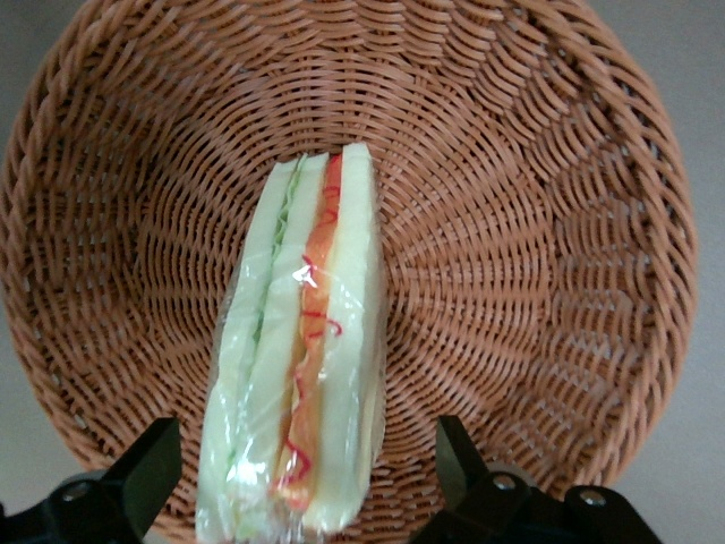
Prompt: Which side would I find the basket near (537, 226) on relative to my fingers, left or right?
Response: Easy: right.

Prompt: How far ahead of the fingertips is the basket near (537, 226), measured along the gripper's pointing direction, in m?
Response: The basket near (537, 226): 0.057m.

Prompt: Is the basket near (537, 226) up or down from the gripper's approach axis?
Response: Move the gripper up.

